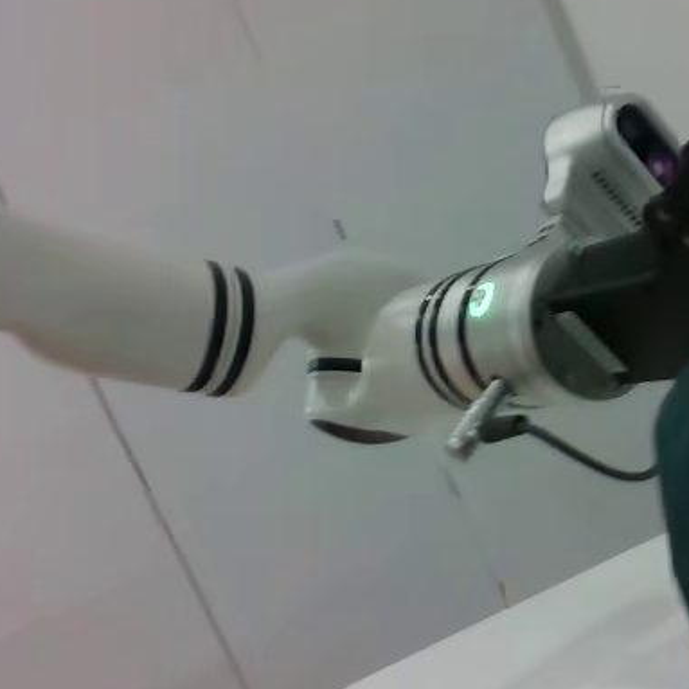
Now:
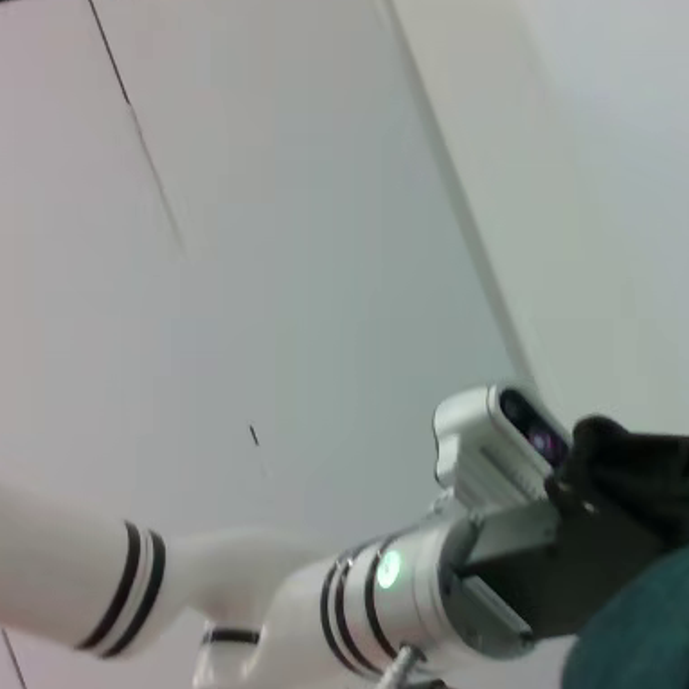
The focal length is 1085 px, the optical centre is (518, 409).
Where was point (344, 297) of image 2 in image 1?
[413, 68]
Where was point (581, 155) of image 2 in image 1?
out of view
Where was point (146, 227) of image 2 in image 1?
[204, 5]
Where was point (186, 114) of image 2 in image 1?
out of view
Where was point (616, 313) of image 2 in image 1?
out of view
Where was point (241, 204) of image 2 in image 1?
out of view
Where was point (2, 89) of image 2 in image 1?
out of view
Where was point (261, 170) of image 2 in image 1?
out of view
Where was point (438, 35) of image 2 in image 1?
out of view
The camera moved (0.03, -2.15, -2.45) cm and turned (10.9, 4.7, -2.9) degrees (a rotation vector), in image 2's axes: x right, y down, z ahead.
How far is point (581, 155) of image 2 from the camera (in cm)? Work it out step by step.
In image 1: out of view, so can't triangulate
Depth ≈ 105.0 cm
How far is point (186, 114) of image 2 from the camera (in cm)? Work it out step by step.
In image 1: out of view, so can't triangulate
Depth ≈ 137.4 cm
